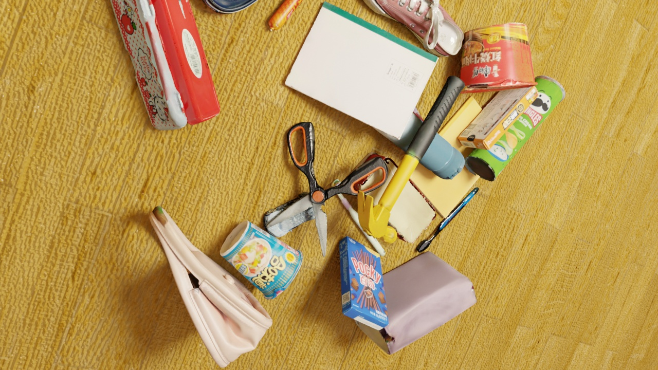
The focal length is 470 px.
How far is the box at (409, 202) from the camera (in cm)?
86.1
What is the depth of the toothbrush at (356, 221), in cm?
87.7
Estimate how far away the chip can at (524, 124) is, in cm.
93.3
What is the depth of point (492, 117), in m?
0.891
